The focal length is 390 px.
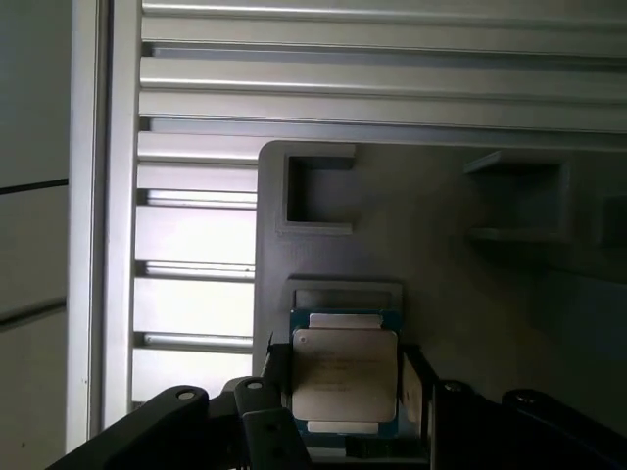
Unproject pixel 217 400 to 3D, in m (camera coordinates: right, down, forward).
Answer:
(-0.028, 0.047, 0.112)

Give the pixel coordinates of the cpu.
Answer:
[345, 376]

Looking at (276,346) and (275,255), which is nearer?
(276,346)

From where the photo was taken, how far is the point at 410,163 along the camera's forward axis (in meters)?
0.20

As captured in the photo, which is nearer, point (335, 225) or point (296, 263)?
point (335, 225)

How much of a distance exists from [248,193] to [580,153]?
0.17 meters

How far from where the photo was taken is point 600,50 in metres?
0.20

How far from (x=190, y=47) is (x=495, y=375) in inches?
9.43

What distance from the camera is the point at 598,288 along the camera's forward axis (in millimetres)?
149

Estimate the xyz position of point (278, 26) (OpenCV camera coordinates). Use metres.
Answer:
(-0.019, -0.114, 0.205)

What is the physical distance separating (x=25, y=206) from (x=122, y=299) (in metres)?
1.09

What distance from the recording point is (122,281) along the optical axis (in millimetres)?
212

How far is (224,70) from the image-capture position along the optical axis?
20.7 centimetres

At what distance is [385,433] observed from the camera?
0.16 metres

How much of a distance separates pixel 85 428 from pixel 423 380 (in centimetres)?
19.7

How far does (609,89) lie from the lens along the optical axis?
20.3cm

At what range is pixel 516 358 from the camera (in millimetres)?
203
